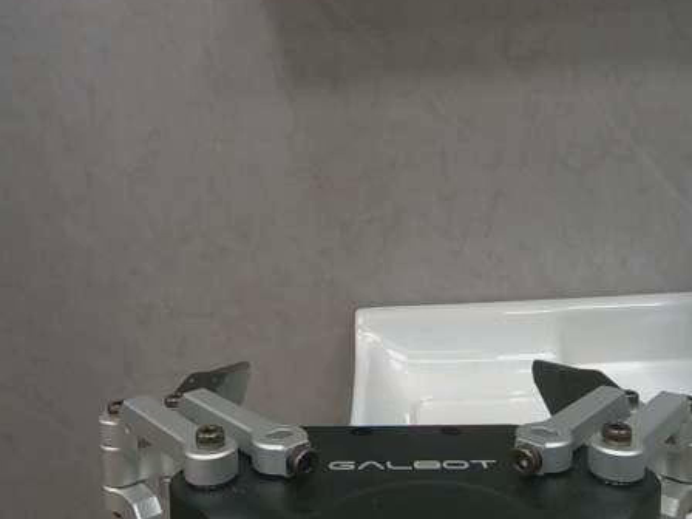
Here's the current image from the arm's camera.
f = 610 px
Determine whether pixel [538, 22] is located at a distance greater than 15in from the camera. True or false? True.
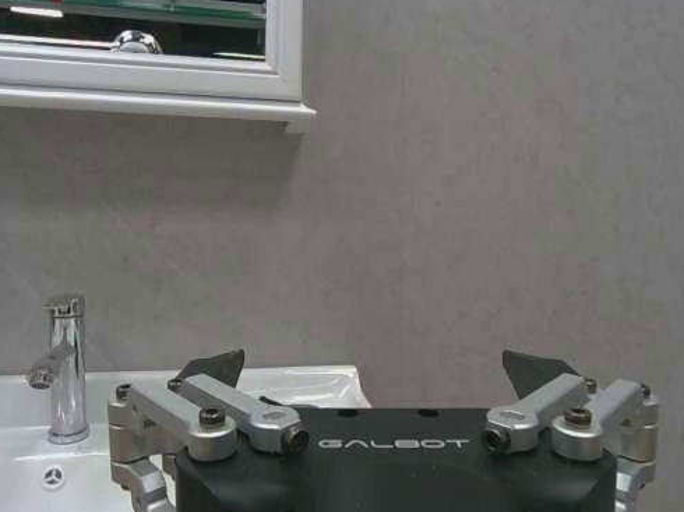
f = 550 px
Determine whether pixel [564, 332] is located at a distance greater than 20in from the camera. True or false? True.
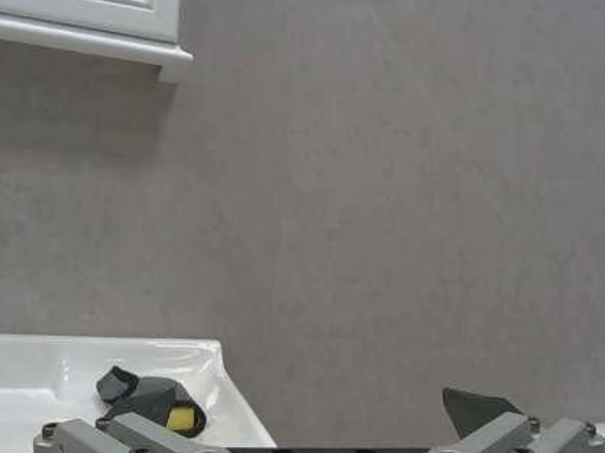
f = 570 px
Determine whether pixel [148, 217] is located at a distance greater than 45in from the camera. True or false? False.
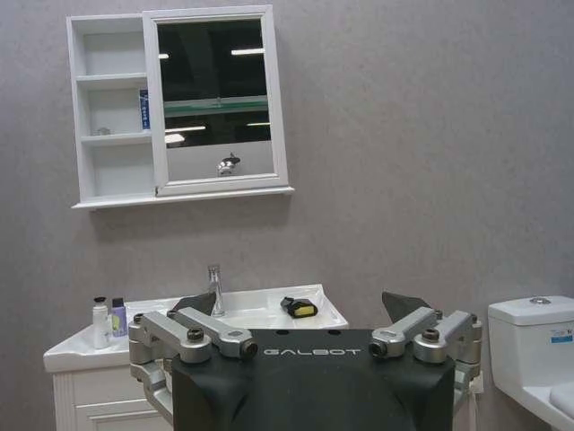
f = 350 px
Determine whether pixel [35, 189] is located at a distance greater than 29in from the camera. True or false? True.
